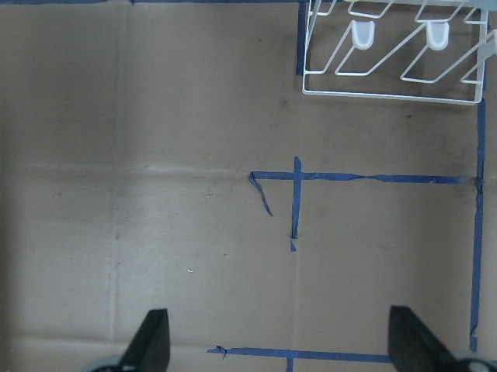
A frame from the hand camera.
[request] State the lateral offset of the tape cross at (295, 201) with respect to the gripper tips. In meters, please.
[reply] 0.048 meters to the right
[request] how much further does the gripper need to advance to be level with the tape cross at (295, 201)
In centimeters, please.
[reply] 32.8 centimeters
